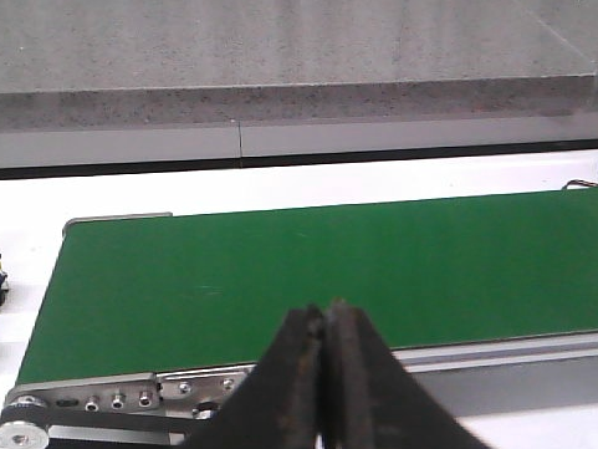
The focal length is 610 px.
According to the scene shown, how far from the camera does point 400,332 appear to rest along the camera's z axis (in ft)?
1.221

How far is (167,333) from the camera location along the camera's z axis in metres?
0.373

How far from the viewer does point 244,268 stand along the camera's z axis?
0.421 metres

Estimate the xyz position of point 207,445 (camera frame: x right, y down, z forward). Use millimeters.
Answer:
(-10, 24, 66)

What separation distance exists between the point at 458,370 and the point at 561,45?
465 millimetres

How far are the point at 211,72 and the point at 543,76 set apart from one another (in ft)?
1.110

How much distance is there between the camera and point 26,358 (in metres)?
0.359

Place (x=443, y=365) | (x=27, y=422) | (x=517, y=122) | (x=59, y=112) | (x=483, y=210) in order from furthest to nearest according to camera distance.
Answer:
(x=517, y=122) → (x=59, y=112) → (x=483, y=210) → (x=443, y=365) → (x=27, y=422)

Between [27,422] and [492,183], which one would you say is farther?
[492,183]

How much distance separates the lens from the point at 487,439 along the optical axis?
0.394 meters

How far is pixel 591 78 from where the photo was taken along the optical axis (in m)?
0.619

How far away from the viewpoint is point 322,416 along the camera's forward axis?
3.95 inches

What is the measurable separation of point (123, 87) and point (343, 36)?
263 mm

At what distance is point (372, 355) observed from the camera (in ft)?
0.298

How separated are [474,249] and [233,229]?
0.177m

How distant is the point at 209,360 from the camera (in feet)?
1.169

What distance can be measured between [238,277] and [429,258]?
13.4cm

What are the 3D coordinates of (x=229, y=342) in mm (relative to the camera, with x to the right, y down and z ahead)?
(-41, 70, 368)

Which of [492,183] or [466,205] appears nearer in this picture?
[466,205]

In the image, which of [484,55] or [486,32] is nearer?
[484,55]

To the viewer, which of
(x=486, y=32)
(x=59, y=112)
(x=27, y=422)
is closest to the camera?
(x=27, y=422)

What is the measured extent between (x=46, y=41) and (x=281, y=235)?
40.7 centimetres

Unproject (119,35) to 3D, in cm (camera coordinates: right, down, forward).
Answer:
(-20.3, -21.5, 70.0)
